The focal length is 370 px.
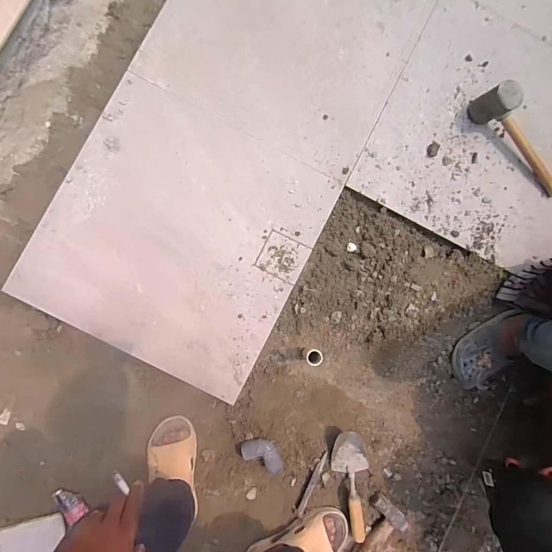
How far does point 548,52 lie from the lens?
0.94 metres

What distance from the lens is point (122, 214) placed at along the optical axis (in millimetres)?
871

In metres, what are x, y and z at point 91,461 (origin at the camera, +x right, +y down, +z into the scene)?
(-0.440, 0.444, 0.892)

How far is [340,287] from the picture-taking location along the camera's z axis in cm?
92.8

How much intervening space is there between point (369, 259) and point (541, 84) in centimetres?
60.9

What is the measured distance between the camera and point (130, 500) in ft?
1.67

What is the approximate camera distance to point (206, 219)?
0.88 m

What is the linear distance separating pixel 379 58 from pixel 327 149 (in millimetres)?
268

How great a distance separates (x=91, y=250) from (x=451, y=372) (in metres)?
0.91

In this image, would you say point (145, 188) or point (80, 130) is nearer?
point (145, 188)

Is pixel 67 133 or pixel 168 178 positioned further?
pixel 67 133

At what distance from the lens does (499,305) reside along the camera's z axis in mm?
934

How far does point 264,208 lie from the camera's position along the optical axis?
35.55 inches

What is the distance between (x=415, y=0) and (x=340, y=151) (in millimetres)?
421

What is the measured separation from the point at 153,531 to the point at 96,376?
15.04 inches

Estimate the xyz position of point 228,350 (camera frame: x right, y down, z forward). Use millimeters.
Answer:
(-112, 176, 878)

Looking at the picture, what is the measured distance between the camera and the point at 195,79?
892 mm

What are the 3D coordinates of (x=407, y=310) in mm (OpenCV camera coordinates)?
(316, 84, 893)

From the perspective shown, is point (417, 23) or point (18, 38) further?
point (417, 23)

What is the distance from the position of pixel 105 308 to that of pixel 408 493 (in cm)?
86.9

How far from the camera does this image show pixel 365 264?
929 mm
